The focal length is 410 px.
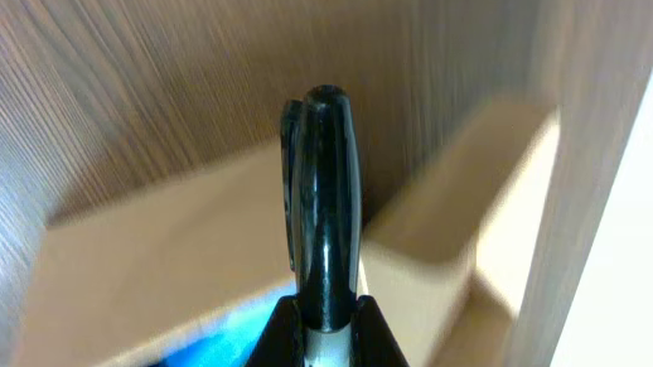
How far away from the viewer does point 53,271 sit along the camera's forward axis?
186 mm

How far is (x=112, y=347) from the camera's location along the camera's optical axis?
146mm

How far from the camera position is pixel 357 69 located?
0.778 ft

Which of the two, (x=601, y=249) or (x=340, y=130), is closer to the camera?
(x=340, y=130)

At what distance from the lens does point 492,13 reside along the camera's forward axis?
9.96 inches

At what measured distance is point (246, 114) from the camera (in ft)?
0.74

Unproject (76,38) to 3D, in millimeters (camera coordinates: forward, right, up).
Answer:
(175, -108, 63)

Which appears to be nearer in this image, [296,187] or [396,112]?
[296,187]

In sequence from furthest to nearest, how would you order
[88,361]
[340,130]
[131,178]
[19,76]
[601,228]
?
[601,228]
[131,178]
[19,76]
[88,361]
[340,130]

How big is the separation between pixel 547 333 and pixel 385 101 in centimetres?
49.8

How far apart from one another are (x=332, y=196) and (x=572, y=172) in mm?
392

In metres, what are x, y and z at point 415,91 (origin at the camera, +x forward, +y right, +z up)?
(0.262, 0.057, 0.059)

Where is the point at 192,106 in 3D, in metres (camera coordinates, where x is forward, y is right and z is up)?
(0.211, -0.069, 0.040)

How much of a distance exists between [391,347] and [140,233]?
6.29 inches

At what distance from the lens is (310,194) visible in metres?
0.07

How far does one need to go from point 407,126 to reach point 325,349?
0.704ft

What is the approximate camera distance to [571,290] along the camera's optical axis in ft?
1.75

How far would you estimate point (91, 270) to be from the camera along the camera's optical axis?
0.591 ft

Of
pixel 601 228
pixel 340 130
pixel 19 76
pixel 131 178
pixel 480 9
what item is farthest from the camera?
pixel 601 228

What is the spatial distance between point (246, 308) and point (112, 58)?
128 millimetres

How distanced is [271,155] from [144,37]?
8.7 cm

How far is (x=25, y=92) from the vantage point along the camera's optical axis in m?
0.18
